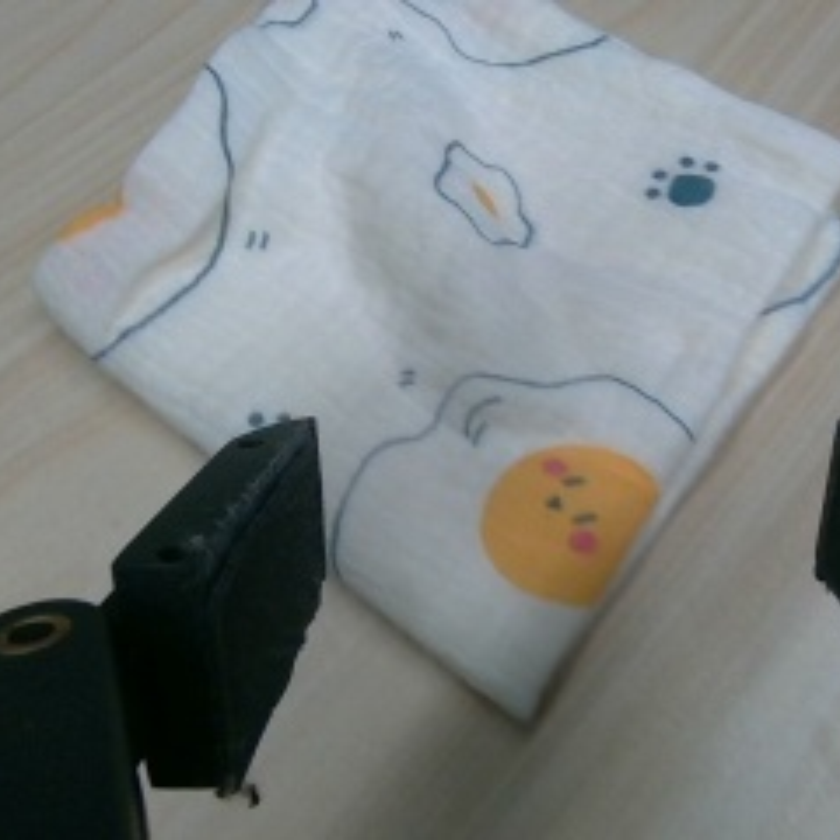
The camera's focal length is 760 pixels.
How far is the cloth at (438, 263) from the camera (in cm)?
17.5
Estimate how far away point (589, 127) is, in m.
0.189
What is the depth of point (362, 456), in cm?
15.3
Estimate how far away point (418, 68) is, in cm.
19.5
